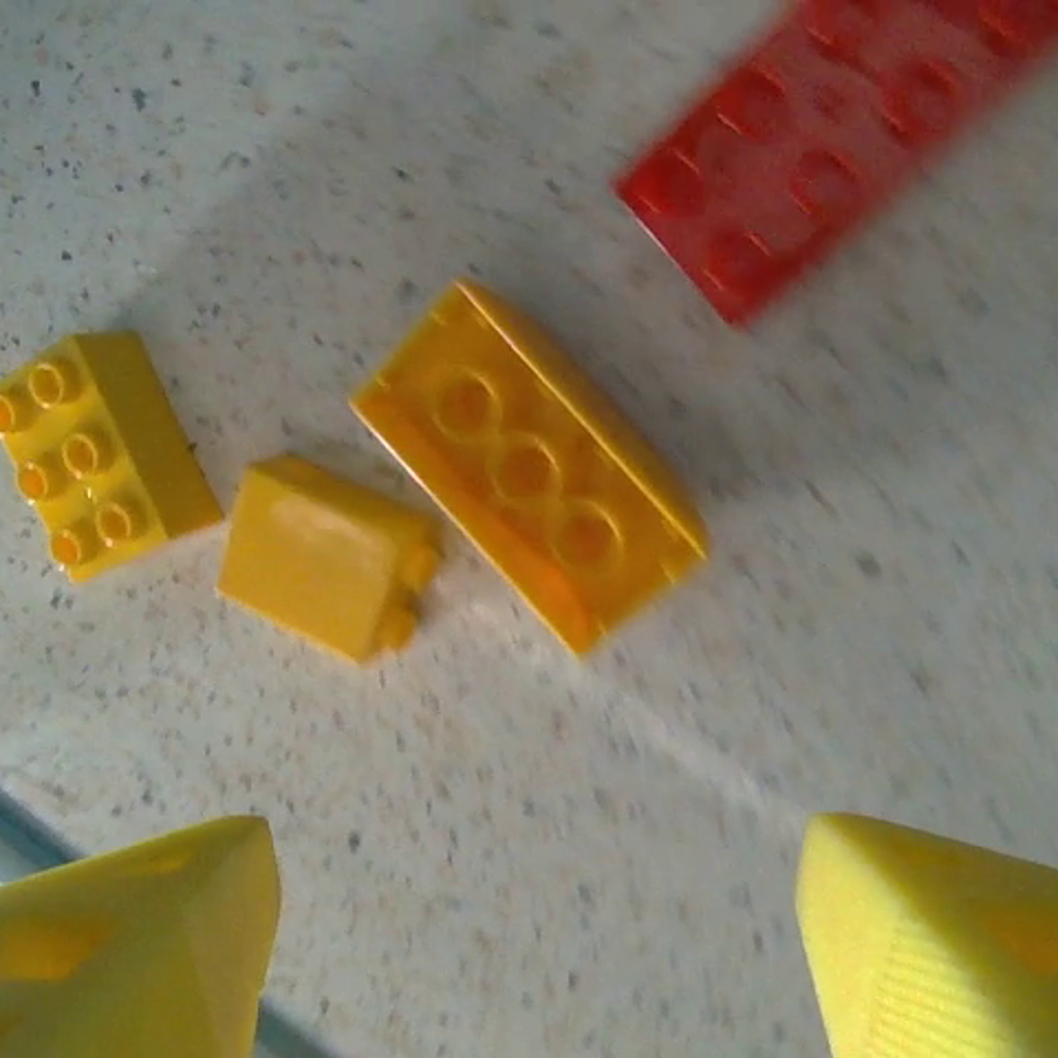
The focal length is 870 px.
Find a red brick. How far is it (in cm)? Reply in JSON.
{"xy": [851, 133], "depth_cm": 12.5}
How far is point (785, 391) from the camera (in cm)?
15.6
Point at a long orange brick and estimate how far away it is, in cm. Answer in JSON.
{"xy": [525, 463], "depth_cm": 15.4}
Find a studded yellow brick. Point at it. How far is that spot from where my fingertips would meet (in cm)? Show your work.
Where the fingertips would meet: pixel (536, 858), depth: about 9.3 cm
Studded yellow brick: pixel (104, 452), depth: about 18.2 cm
Forward = object depth - fingertip depth = 18.2 - 9.3 = 8.9 cm
Right of the fingertips: about -9.0 cm
Down from the fingertips: about -5.3 cm
Total distance = sqrt(forward^2 + right^2 + down^2) = sqrt(8.9^2 + (-9.0)^2 + (-5.3)^2) = 13.7 cm
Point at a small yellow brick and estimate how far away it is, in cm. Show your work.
Location: (325, 558)
Opposite edges: (233, 518), (420, 601)
Apparent size = sqrt((420 - 233)^2 + (601 - 518)^2) = 205 px
Actual size: about 4.3 cm
Distance = focal length * actual size / apparent size = 870 * 4.3 / 205 = 18.2 cm
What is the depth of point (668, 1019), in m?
0.20
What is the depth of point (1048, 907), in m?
0.07
